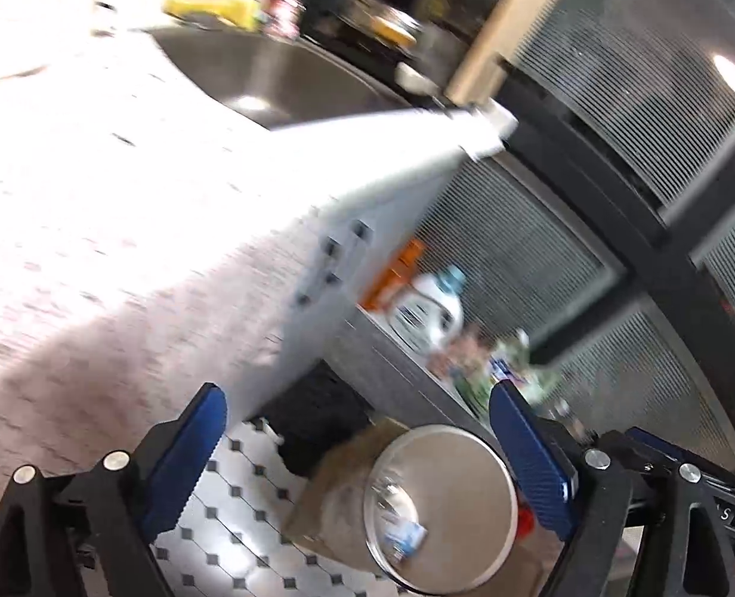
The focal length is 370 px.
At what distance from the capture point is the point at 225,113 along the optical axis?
11.99 inches

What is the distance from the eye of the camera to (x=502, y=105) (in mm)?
653

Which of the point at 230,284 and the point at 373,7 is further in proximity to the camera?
the point at 373,7

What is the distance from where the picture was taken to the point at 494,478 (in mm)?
489

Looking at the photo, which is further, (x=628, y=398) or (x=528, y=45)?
(x=628, y=398)

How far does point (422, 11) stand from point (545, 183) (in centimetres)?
49.8

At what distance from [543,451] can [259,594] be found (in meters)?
1.084

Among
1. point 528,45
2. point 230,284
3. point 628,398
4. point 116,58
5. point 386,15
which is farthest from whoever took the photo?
point 628,398

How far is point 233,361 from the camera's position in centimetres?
37.9

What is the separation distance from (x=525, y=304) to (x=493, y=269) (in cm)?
12.2

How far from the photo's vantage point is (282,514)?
0.921 metres

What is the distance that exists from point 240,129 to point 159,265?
16.6cm

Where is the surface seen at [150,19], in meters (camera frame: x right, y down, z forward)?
(-0.373, -0.482, 0.411)

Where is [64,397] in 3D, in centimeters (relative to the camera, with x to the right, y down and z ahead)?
(-18.6, 6.4, 16.3)

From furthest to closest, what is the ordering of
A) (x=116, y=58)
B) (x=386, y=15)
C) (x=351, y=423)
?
(x=351, y=423), (x=386, y=15), (x=116, y=58)

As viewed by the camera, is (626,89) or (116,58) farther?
(626,89)

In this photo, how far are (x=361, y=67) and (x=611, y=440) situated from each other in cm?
63.0

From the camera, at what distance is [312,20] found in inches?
21.70

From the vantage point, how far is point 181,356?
0.264 m

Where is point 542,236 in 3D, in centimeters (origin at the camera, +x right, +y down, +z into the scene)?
(40.1, -13.9, 76.3)

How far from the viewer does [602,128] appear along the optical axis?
59.7cm

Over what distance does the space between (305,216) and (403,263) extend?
63.3cm

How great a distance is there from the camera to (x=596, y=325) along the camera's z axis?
76.5cm
